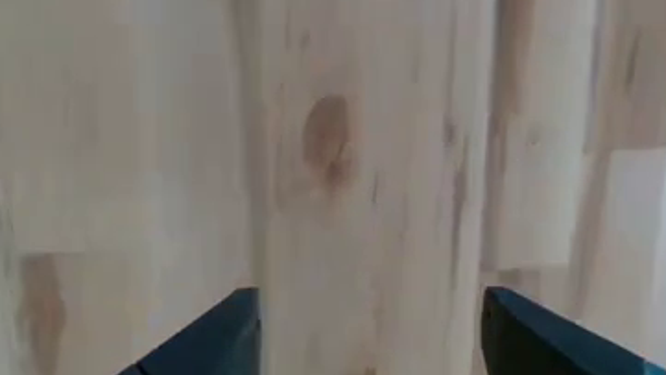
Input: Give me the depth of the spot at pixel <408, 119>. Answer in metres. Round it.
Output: 0.22 metres
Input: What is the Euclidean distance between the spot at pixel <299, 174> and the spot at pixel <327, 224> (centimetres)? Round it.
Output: 2 centimetres
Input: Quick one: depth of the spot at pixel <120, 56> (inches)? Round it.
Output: 8 inches
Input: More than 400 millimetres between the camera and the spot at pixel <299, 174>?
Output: No
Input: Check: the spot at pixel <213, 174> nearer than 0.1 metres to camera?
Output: No
